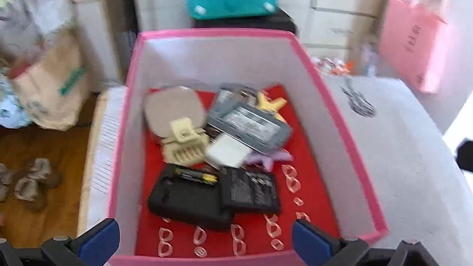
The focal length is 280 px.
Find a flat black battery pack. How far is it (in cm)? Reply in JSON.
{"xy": [252, 191], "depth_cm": 28.1}
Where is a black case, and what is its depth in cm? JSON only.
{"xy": [187, 200], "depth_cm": 28.8}
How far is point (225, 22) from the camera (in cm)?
87.1
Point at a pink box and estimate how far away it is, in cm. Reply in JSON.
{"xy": [217, 33], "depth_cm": 34.8}
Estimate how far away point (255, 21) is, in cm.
87.8
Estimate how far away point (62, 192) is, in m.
1.104
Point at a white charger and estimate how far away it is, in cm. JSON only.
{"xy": [229, 153], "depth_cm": 31.5}
